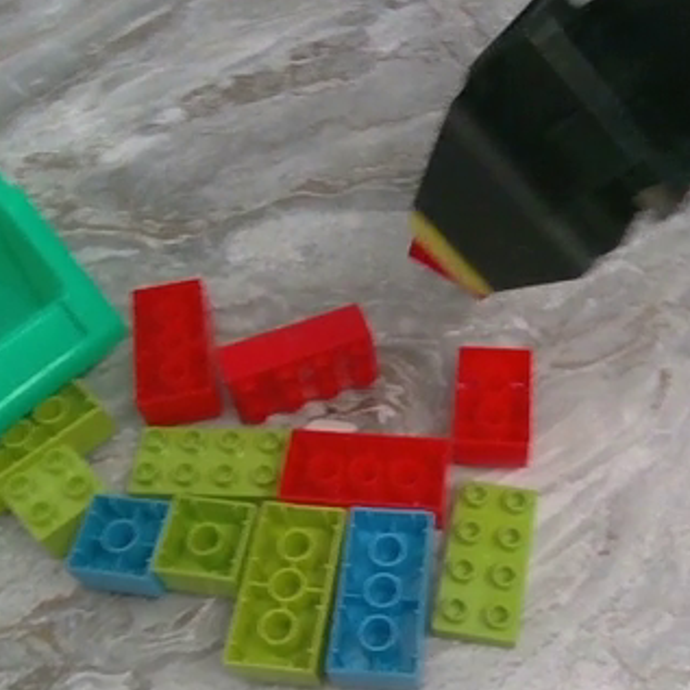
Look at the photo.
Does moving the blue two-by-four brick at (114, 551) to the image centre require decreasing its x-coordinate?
no
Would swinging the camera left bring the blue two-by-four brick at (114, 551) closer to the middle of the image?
yes
